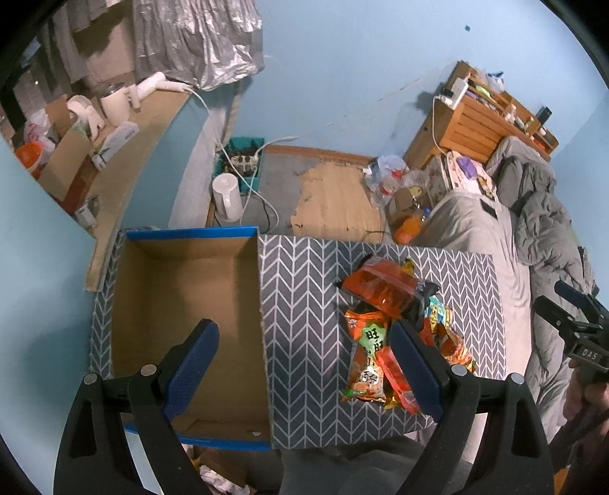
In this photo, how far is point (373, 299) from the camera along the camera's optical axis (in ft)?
1.192

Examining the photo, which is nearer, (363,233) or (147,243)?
(147,243)

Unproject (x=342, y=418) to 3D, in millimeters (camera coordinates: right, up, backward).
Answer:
(68, -278, -328)

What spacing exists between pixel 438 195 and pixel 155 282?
1.285 m

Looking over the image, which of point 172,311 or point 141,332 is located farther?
point 172,311

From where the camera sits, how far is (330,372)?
0.359 metres

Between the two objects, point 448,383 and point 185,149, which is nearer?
point 448,383

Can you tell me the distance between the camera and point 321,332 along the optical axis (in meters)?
0.384

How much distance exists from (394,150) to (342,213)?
1.985ft

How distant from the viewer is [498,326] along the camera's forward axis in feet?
1.386

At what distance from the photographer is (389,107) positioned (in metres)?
1.052

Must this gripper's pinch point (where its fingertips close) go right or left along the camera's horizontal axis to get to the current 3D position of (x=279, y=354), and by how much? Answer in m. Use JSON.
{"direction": "left", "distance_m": 0.039}

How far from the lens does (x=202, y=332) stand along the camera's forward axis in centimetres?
9.3

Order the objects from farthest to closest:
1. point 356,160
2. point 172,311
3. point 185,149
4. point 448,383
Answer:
point 356,160 → point 185,149 → point 172,311 → point 448,383

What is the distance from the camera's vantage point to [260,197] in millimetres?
1282

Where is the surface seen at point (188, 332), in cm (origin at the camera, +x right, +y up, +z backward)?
(-19.5, -12.9, -34.9)

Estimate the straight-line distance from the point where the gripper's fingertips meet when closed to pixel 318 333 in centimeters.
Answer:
27.0

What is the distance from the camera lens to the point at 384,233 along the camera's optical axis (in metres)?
1.303

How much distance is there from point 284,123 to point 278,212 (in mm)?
539

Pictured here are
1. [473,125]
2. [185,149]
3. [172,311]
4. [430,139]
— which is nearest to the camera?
[172,311]

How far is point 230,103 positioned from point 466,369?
128.8cm

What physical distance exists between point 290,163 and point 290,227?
0.468 m

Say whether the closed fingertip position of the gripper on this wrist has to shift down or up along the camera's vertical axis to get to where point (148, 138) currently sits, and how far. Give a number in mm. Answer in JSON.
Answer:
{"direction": "up", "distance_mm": 351}

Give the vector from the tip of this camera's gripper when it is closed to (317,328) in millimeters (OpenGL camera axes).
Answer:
(26, -87, -255)

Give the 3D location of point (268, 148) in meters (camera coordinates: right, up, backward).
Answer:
(-0.220, 0.698, -1.376)

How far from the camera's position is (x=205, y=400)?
12.14 inches

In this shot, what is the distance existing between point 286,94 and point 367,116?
47.8 centimetres
